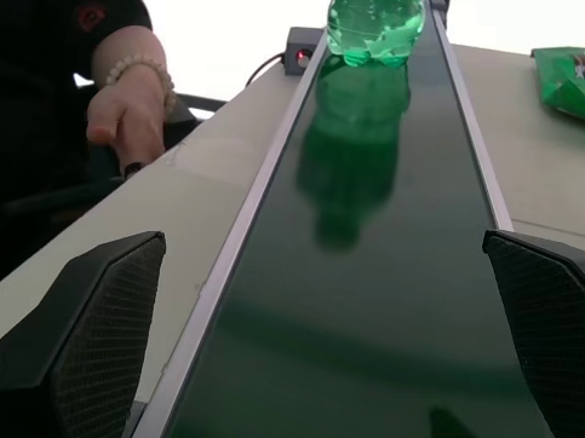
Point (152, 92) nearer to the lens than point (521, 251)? no
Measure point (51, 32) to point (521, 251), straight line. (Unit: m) 0.639
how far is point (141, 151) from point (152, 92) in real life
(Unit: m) 0.103
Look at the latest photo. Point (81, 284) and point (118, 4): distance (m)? 0.649
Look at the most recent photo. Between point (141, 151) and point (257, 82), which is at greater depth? point (257, 82)
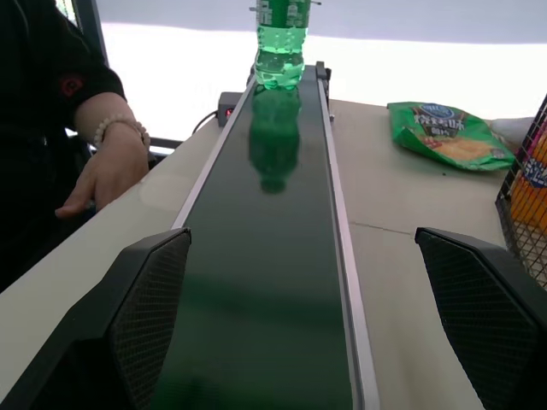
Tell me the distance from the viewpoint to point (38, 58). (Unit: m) 0.492
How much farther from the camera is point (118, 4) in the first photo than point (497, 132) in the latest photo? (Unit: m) 0.169
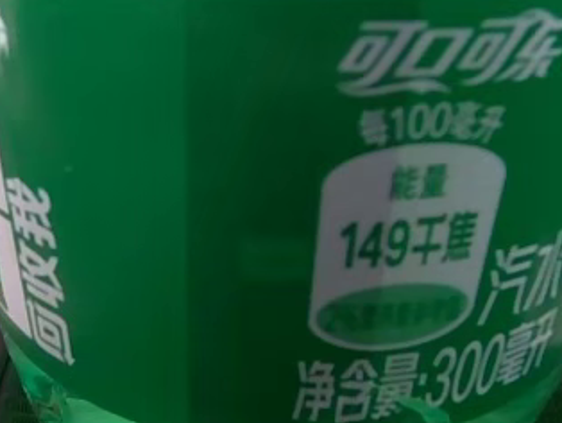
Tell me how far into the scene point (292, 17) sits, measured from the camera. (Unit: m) 0.045
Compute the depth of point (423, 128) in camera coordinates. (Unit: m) 0.051
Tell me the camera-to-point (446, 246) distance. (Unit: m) 0.056
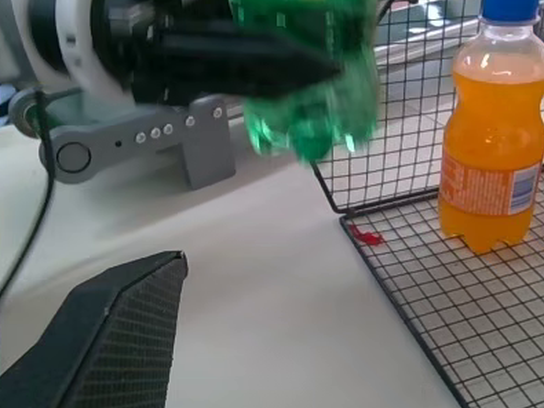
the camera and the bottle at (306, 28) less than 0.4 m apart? yes
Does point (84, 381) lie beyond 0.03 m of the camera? yes
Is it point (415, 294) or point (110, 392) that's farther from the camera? point (415, 294)
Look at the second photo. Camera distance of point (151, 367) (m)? 0.071
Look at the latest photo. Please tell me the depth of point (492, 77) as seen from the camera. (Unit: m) 0.288
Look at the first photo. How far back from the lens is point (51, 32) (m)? 0.573
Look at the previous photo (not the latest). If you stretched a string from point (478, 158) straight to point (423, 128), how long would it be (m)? 0.006
